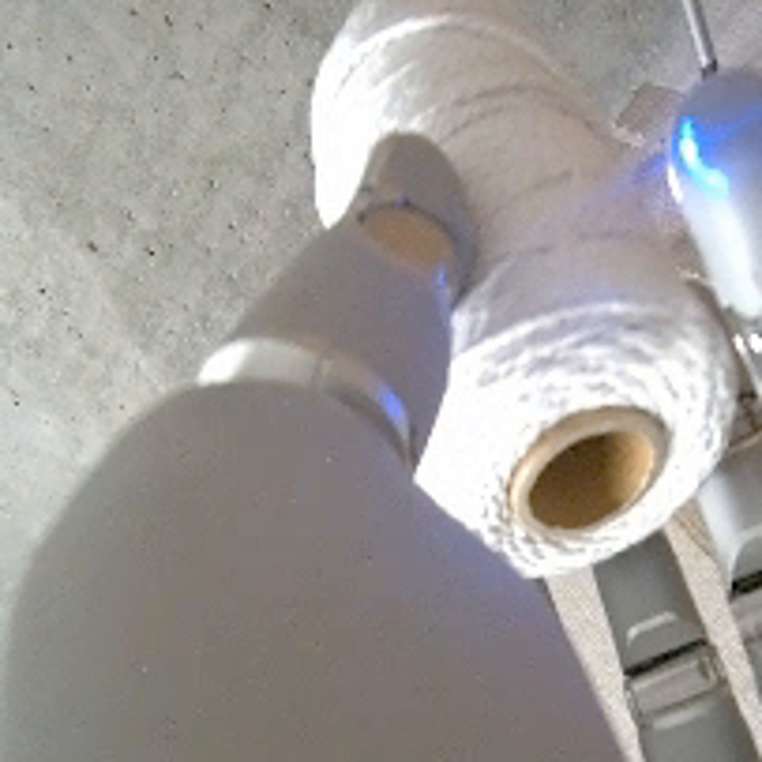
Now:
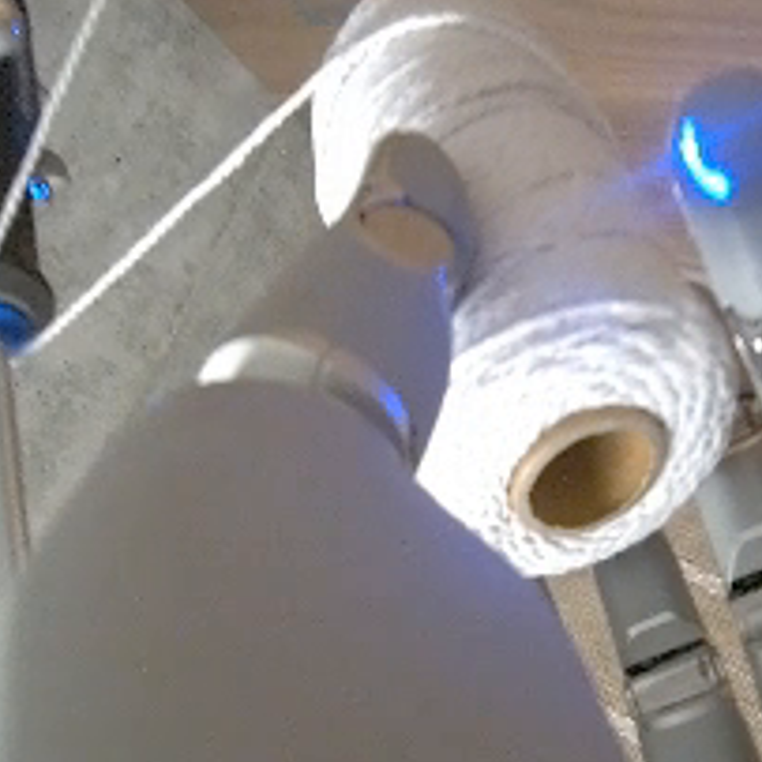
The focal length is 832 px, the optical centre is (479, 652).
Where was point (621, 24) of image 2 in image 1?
out of view
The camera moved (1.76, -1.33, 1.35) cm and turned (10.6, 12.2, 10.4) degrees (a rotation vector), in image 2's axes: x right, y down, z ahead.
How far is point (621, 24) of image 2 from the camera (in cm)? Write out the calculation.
In image 1: out of view, so can't triangulate
Depth ≈ 45.8 cm
